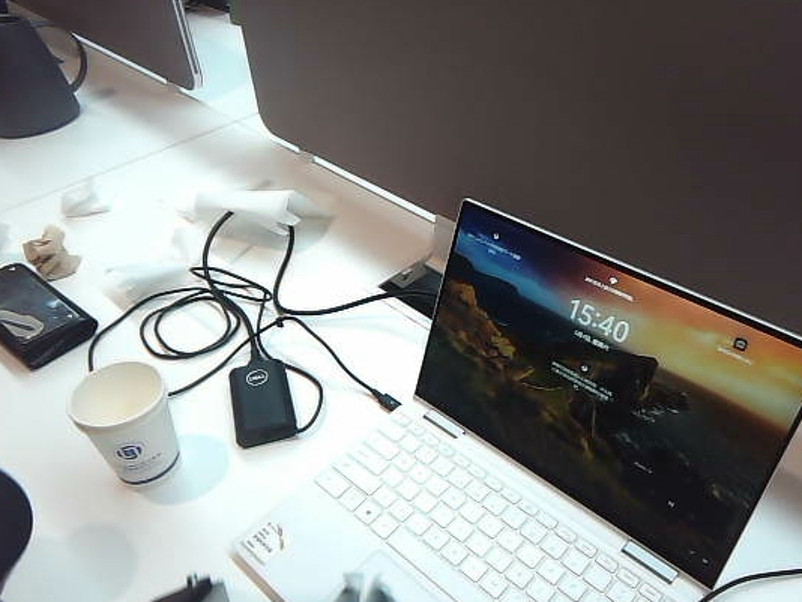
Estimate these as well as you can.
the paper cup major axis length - 4.4 inches
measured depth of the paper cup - 20.7 inches
